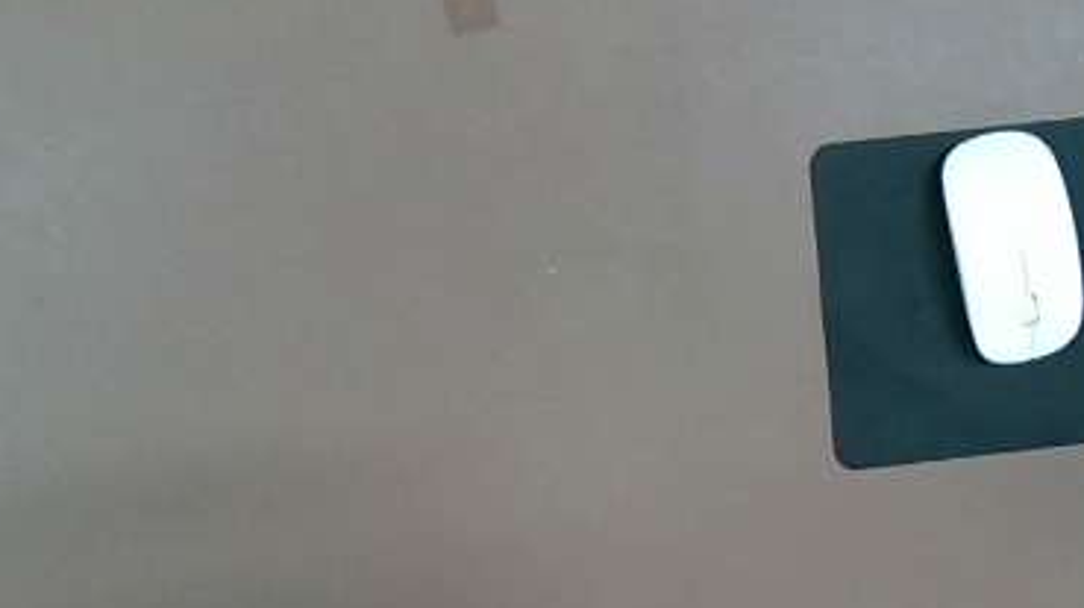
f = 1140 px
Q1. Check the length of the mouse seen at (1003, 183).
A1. Measured end to end, the mouse seen at (1003, 183) is approximately 0.110 meters.

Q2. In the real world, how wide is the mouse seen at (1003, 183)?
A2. The mouse seen at (1003, 183) measures 0.060 meters across.

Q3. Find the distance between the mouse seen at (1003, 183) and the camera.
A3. The mouse seen at (1003, 183) appears at a camera distance of 0.545 meters.

